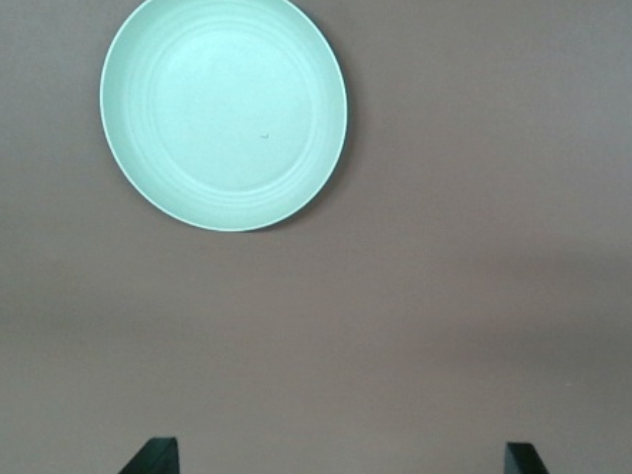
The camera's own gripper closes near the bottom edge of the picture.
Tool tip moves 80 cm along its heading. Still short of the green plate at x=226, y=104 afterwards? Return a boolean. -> False
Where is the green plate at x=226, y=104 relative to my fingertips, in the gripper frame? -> Left 136 mm; up 156 mm; forward 385 mm.
